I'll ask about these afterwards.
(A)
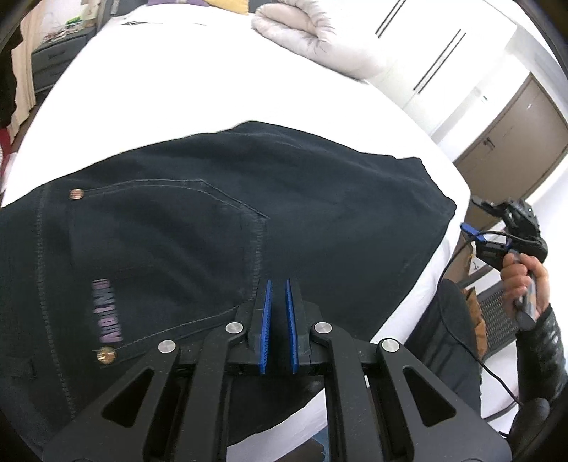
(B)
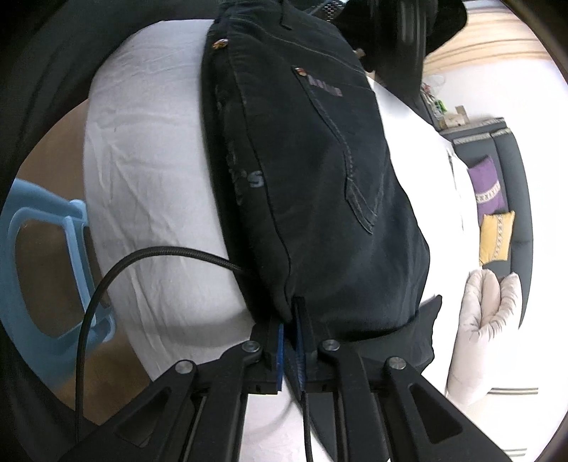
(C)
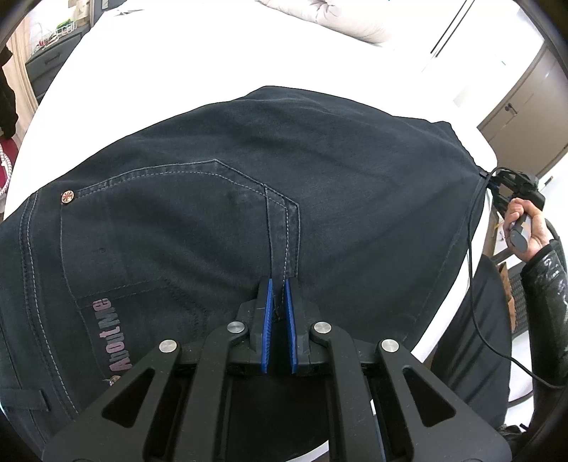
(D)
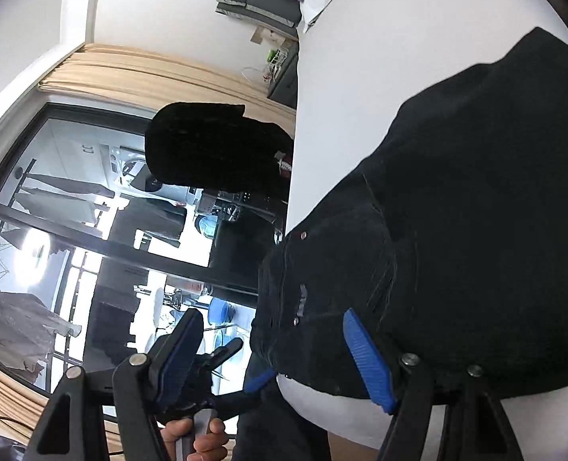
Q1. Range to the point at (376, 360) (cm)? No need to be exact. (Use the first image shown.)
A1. 7

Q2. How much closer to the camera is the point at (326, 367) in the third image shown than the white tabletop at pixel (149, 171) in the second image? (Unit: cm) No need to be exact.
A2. 4

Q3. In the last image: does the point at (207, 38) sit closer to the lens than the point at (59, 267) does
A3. yes

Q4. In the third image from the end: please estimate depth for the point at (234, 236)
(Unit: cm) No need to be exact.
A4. 14

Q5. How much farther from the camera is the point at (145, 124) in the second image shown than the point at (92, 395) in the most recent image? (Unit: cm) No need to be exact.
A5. 5

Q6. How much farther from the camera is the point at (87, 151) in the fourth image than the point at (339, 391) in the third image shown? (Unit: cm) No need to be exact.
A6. 178

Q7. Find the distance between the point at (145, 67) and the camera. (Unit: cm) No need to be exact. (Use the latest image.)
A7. 155

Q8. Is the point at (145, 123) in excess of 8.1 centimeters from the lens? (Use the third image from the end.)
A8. yes

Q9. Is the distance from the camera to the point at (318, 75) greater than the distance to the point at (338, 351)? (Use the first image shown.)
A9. yes

